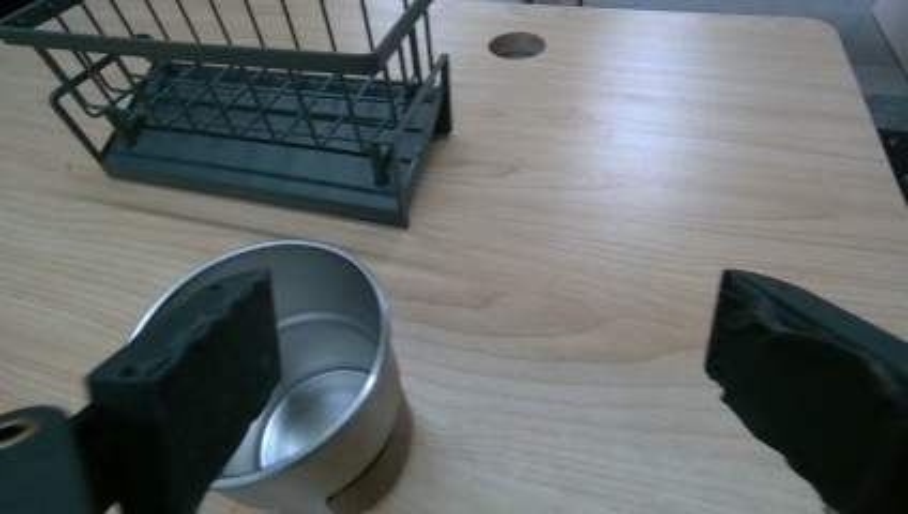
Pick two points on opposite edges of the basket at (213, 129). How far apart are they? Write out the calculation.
Real size: about 24.8 cm
Opposite edges: (56, 113), (450, 113)
Size in pixels = 450 - 56 = 394 px
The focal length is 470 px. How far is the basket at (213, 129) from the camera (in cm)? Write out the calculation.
Depth = focal length * real size / size in pixels = 470 * 24.8 / 394 = 29.6 cm
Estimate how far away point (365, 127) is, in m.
0.292
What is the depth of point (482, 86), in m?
0.365
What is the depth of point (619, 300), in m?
0.230
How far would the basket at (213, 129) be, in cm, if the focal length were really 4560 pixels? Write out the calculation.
Depth = focal length * real size / size in pixels = 4560 * 24.8 / 394 = 287.0 cm
